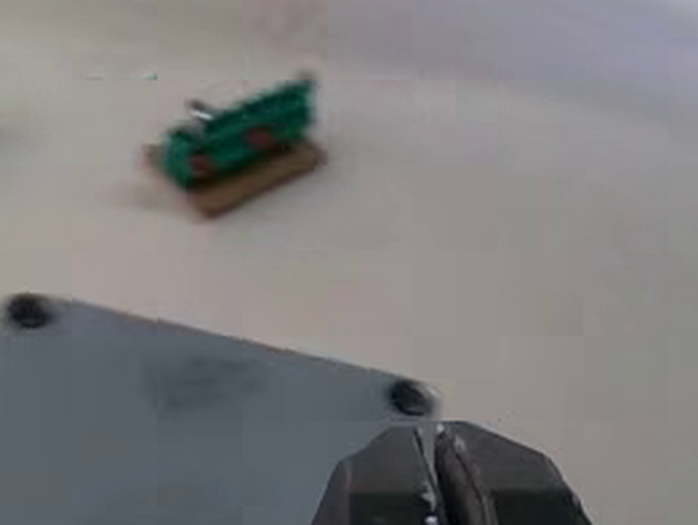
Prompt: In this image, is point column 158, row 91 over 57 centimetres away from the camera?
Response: No.

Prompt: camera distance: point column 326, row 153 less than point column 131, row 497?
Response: No.

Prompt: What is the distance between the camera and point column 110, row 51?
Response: 28.3 centimetres.

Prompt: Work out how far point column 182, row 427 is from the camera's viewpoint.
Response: 13.9 centimetres.

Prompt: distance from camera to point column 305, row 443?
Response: 14.1 centimetres.

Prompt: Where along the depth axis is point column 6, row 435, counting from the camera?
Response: 13.3 centimetres.

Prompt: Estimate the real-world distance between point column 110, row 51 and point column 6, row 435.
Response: 17.0 centimetres.

